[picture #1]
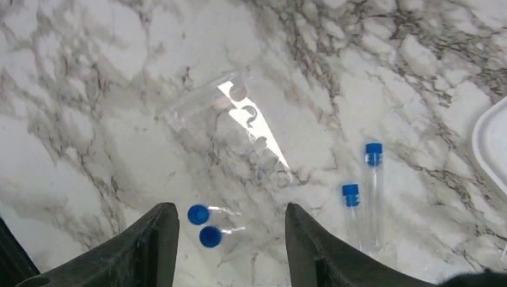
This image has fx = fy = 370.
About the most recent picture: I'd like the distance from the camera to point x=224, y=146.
32.1 centimeters
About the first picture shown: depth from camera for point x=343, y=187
29.7 centimeters
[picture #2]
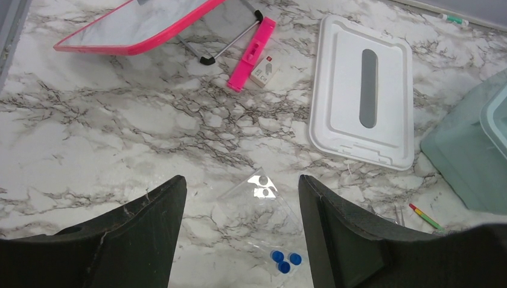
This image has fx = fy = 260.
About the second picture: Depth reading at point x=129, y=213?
8.9 centimeters
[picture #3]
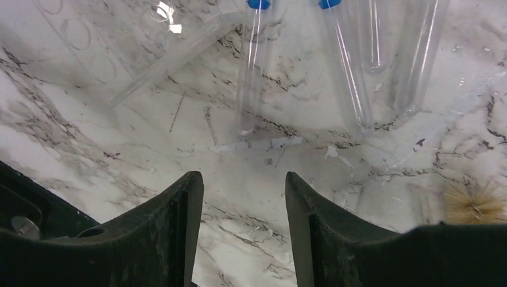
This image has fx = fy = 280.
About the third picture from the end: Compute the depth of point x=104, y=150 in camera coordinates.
33.3 centimeters
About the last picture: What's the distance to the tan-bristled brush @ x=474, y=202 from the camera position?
15.8 centimeters
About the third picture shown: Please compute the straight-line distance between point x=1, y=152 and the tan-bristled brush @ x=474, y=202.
34.1 centimeters
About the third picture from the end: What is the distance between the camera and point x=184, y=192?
31.6 centimeters
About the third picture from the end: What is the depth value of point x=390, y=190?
29.9 centimeters
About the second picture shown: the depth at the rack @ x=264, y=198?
40.4 centimeters
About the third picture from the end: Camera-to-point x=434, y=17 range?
32.5 centimeters
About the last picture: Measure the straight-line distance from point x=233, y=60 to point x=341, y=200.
10.7 centimeters
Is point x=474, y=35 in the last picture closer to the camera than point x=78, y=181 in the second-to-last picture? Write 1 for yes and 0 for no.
1
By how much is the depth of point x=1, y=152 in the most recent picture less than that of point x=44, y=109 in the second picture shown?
13.1 centimeters
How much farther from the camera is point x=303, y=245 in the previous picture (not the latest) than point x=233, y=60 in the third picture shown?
24.7 centimeters
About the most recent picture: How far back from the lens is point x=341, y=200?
17.8 centimeters
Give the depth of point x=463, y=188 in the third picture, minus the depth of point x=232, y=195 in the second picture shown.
-23.7 centimeters
